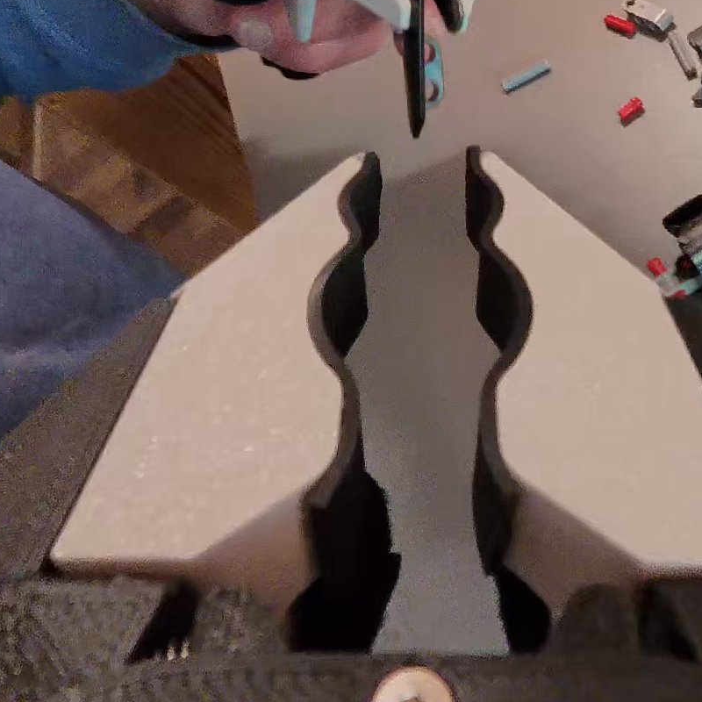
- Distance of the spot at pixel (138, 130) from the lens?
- In this image, the depth of the spot at pixel (138, 130) is roughly 0.864m.
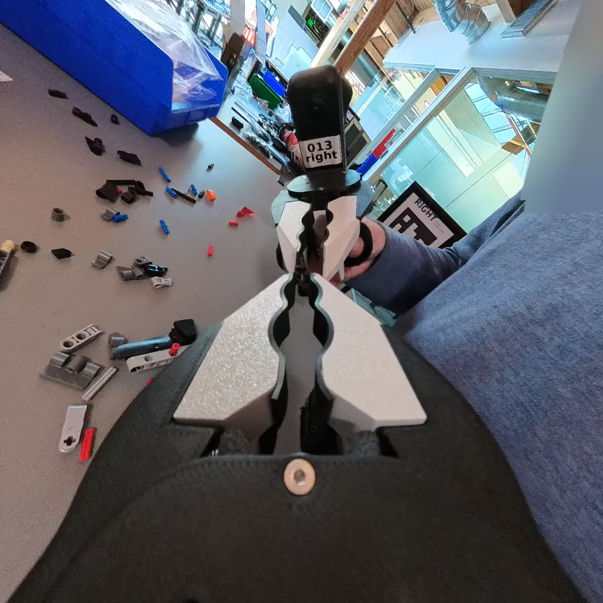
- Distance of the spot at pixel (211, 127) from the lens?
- In this image, the depth of the spot at pixel (211, 127) is roughly 0.523m.
